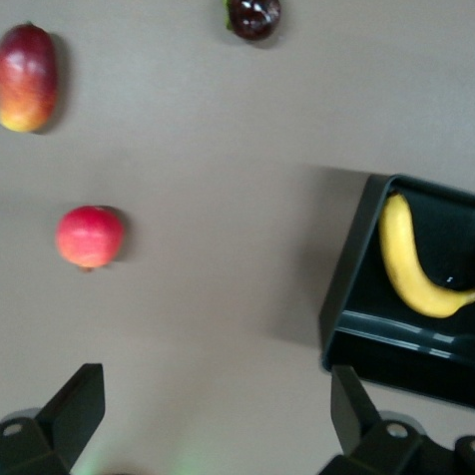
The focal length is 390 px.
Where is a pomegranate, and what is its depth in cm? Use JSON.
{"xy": [90, 237], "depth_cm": 46.5}
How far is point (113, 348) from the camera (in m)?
0.584
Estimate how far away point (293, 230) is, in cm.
51.8
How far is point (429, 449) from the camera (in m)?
0.103
